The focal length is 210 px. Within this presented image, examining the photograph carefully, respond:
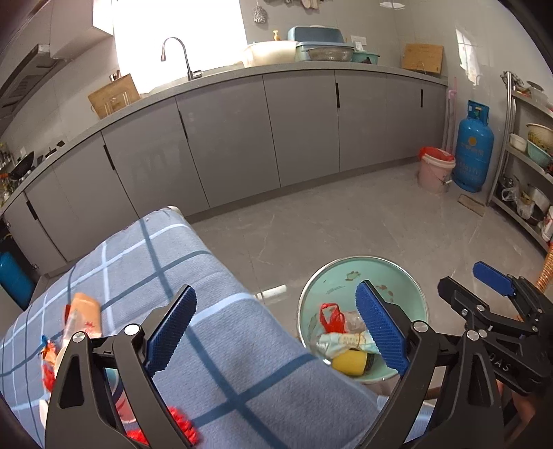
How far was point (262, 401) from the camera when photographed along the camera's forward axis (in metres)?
0.136

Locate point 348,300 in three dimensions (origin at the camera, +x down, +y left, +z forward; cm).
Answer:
(16.1, -16.1, 42.5)

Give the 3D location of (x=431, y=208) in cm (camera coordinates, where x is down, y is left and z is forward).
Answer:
(-10.7, -93.3, 101.0)

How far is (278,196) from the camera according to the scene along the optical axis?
1277 millimetres

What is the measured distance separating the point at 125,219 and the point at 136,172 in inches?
11.93

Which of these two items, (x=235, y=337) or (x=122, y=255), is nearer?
(x=235, y=337)

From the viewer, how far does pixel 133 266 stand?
290mm

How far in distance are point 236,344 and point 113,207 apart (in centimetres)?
118.4

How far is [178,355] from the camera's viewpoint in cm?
17.7

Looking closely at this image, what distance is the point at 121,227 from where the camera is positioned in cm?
104.0

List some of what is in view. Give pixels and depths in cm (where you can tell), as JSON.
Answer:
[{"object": "bowl", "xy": [331, 279], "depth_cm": 37.7}, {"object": "pink bucket", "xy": [434, 169], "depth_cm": 100.1}, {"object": "red pompom", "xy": [183, 424]}, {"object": "orange packet", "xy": [84, 311]}, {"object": "blue gas cylinder", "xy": [473, 148]}, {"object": "metal shelf", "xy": [522, 156]}]

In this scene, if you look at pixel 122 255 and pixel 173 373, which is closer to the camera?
pixel 173 373

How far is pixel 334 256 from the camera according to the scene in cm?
88.6

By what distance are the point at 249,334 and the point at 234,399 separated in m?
0.070

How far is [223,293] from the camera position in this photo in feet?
0.784

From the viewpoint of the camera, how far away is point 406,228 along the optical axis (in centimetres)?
93.4

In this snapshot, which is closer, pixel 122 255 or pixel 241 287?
pixel 241 287

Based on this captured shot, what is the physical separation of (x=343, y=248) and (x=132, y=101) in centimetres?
155.2
